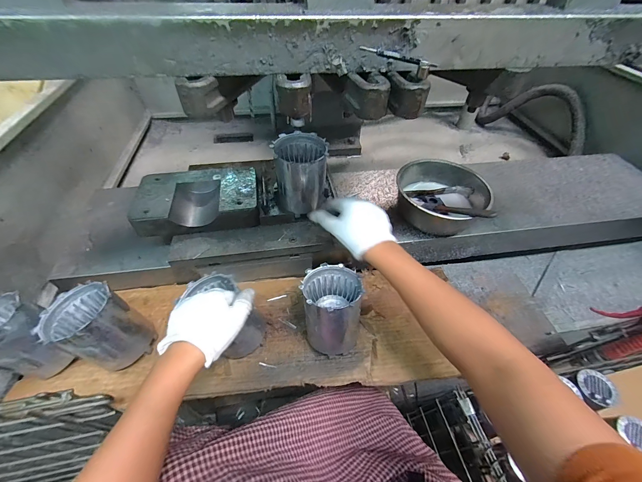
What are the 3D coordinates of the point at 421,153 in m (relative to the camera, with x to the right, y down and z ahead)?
(0.364, -0.316, 1.021)

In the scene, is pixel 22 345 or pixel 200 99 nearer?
pixel 200 99

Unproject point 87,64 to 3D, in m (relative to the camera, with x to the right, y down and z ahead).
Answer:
(-0.183, -0.137, 0.220)

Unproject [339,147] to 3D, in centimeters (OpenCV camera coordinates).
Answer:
(6.6, -32.8, 99.3)

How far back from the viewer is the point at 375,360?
0.463 m

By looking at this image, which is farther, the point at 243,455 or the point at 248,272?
the point at 248,272

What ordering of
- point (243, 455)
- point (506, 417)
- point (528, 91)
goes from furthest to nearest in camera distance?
point (528, 91), point (243, 455), point (506, 417)

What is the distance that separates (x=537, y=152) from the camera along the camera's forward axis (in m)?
1.044

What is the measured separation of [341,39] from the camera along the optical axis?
0.231 meters

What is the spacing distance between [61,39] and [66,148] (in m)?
0.586

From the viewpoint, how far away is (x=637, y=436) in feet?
2.063

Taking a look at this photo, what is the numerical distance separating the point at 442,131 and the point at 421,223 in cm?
71.1

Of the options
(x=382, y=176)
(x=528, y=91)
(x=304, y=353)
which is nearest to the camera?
(x=304, y=353)

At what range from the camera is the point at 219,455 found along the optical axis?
1.148 feet

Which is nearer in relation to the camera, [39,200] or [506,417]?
[506,417]

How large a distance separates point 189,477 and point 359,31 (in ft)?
1.557

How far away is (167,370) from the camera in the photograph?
300 mm

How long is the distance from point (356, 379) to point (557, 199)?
64.4 cm

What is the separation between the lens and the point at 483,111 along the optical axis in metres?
1.151

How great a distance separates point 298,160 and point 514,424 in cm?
47.4

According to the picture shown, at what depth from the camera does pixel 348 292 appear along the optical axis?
0.472 meters

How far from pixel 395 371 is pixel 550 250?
23.11 inches

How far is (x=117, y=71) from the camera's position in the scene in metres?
0.225
